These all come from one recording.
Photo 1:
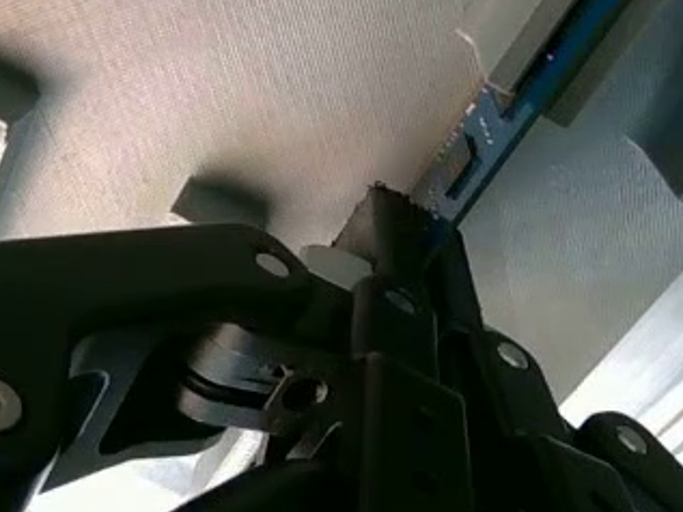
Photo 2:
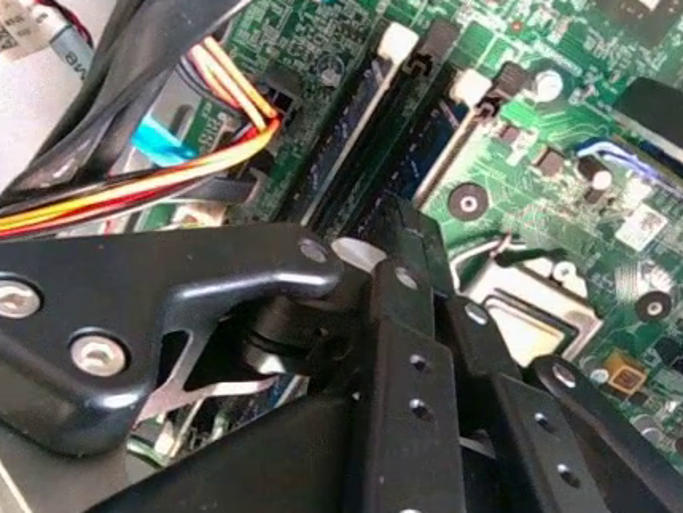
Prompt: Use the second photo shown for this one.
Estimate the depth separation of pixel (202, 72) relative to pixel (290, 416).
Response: Around 4.5 centimeters deeper.

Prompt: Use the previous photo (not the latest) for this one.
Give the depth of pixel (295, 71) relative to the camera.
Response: Maybe 15.0 centimeters.

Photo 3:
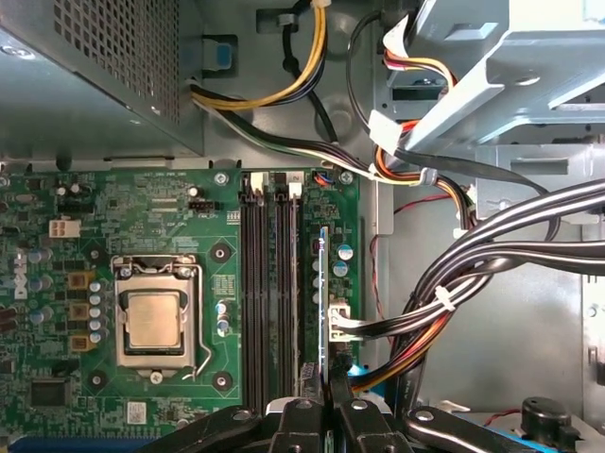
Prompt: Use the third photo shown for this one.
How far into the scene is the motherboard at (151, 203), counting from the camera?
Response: Estimated at 22.2 centimeters.

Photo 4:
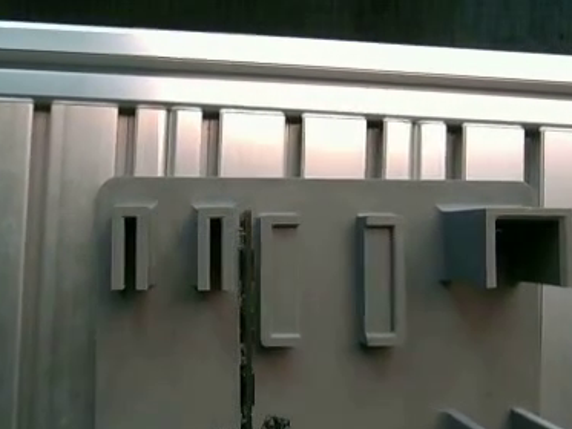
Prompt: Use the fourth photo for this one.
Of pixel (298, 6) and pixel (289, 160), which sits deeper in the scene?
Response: Farther: pixel (298, 6)

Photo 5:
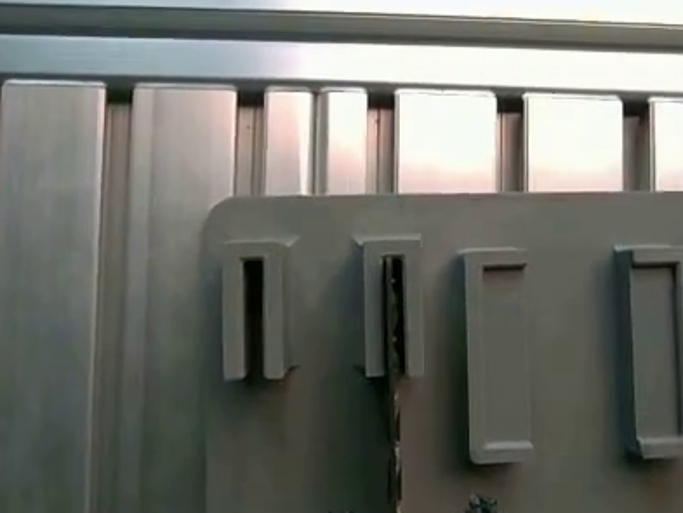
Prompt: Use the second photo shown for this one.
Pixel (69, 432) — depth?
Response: Roughly 7.0 centimeters from the viewpoint.

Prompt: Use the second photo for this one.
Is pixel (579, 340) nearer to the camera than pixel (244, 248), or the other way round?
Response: pixel (244, 248)

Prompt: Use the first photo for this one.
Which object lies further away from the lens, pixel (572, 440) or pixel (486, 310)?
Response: Pixel (486, 310) lies farther out.

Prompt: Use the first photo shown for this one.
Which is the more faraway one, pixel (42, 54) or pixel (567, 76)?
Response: Pixel (42, 54), I'd say.

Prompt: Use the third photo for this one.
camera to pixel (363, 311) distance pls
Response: That's 22.6 centimeters.

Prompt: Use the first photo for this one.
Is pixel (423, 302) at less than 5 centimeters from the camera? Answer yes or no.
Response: no

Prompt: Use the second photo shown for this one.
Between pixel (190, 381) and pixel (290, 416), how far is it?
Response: Approximately 3.0 centimeters.

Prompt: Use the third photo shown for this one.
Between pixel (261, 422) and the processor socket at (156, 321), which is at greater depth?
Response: The processor socket at (156, 321) is deeper.

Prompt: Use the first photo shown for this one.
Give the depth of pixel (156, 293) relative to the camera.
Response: 10.2 centimeters.

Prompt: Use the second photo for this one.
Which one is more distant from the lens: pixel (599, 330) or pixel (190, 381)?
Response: Pixel (599, 330) is deeper.

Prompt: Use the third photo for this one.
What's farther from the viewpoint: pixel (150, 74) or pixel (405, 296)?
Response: Pixel (405, 296) is farther.

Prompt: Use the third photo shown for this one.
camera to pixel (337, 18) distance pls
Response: Pixel (337, 18) sits about 22.8 centimeters away.

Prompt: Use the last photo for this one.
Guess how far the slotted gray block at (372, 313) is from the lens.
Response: Roughly 17.8 centimeters.

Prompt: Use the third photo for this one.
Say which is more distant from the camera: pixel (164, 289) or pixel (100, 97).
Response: Pixel (164, 289) sits farther back.

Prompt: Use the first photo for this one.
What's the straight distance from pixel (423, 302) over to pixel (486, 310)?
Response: The distance is about 4.6 centimeters.

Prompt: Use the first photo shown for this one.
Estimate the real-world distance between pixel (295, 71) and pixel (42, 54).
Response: Somewhere around 4.5 centimeters.

